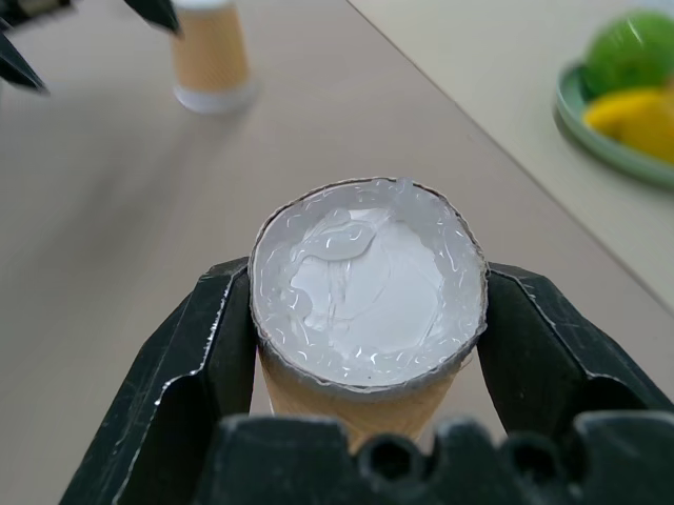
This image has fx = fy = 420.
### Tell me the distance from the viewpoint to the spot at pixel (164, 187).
Around 30.1 centimetres.

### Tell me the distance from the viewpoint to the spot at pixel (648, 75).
Around 36.7 centimetres.

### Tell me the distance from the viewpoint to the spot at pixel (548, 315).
Around 7.0 centimetres.

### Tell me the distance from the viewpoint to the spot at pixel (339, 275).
Around 9.5 centimetres.

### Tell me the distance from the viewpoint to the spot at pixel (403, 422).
Around 9.0 centimetres.

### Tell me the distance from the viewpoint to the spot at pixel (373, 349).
Around 8.6 centimetres.

